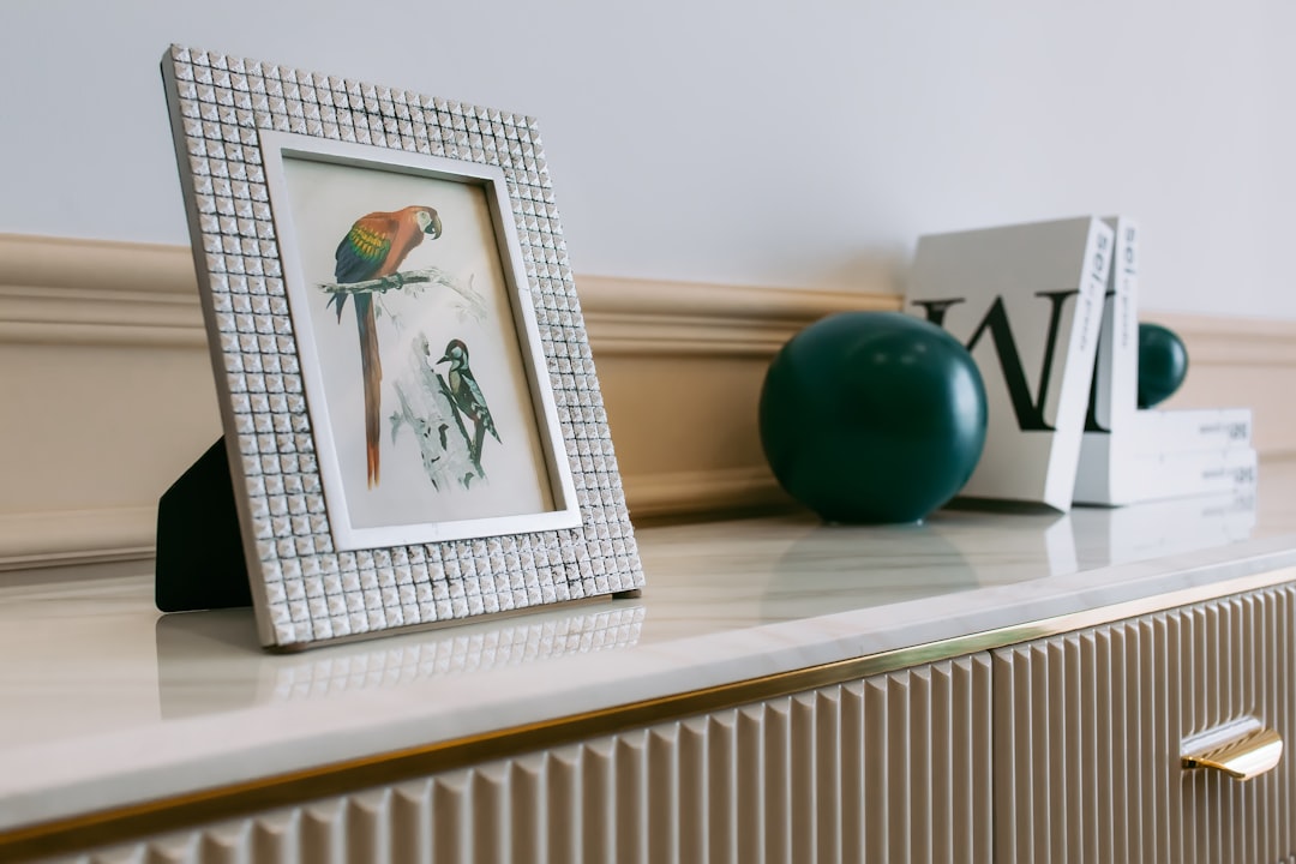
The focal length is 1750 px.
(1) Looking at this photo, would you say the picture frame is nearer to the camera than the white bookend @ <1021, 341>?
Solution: Yes.
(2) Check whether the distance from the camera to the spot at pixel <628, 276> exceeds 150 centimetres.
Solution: No.
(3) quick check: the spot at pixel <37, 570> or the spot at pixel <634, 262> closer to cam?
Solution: The spot at pixel <37, 570>.
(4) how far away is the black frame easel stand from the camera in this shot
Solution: 77.4 centimetres.
